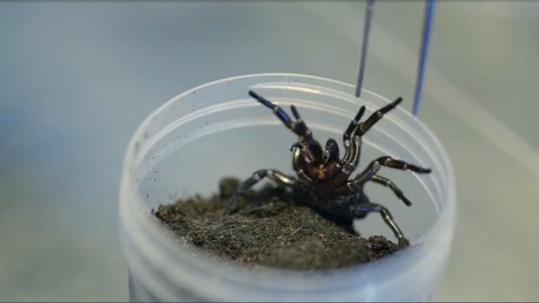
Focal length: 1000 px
Input: is the spider at pixel 332,172 over 2 cm wide
Output: yes
Input: i need the depth for the spider at pixel 332,172
Give it in cm. Roughly is fine. Digits only.
Output: 21
